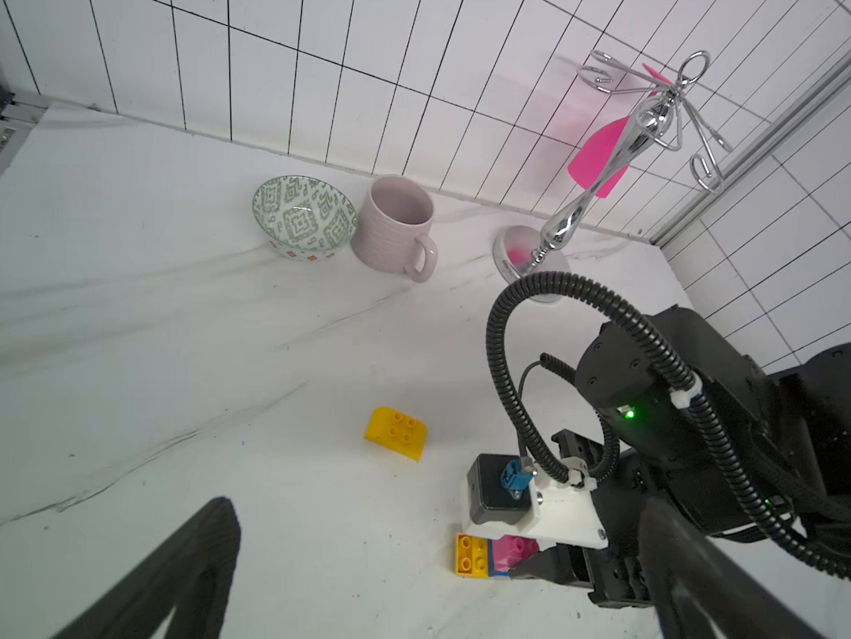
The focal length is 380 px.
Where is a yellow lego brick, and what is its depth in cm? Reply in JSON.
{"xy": [399, 432], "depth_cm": 39.1}
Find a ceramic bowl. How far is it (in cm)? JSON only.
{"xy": [302, 210], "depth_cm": 48.9}
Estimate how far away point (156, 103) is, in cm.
50.2
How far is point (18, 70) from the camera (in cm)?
45.1
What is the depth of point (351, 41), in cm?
49.3
